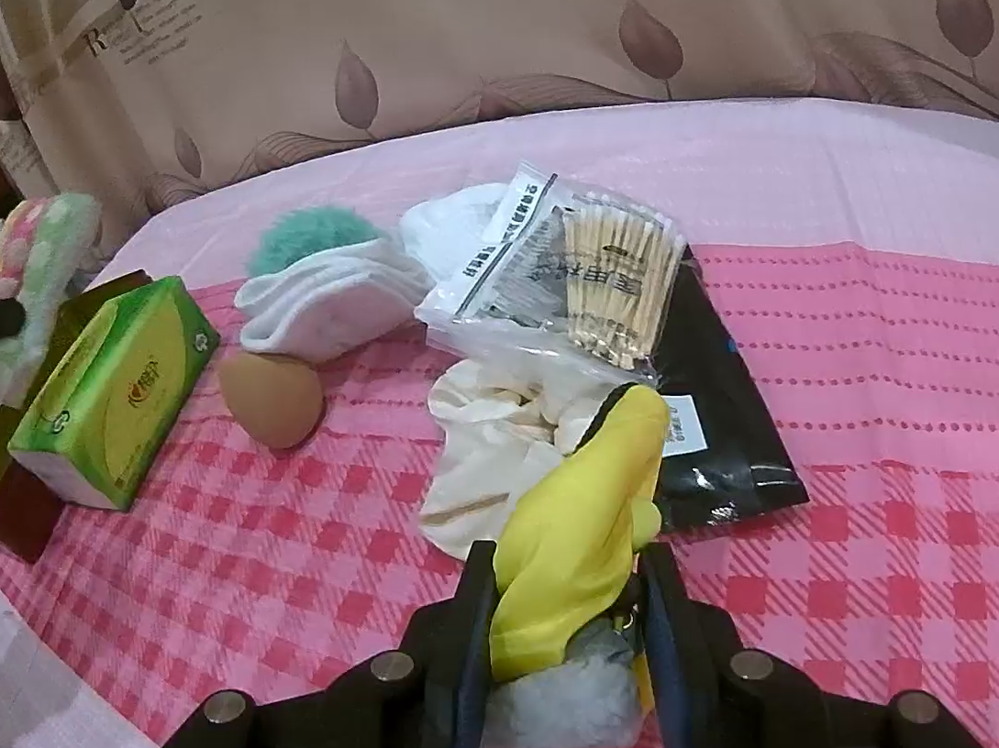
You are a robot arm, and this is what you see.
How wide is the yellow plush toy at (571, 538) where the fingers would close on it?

Around 2.5 cm, I'd say.

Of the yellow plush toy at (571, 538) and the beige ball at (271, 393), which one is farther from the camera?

The beige ball, I'd say.

